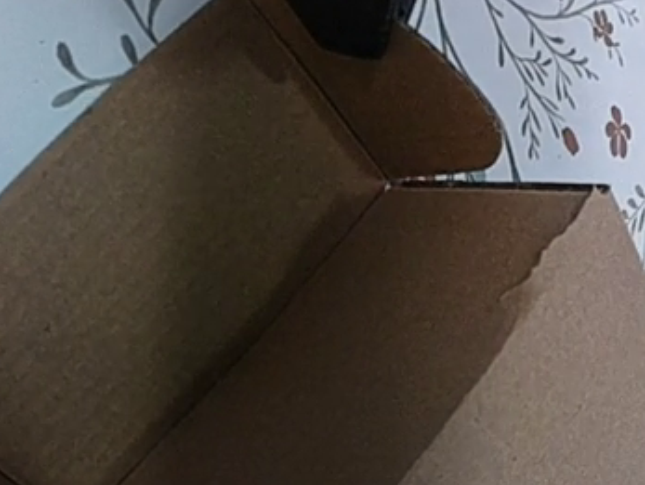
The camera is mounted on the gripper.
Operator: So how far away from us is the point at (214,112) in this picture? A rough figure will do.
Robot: 125 millimeters.
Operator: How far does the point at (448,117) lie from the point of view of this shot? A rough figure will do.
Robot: 119 millimeters.
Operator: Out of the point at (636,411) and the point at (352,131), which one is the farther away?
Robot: The point at (352,131).
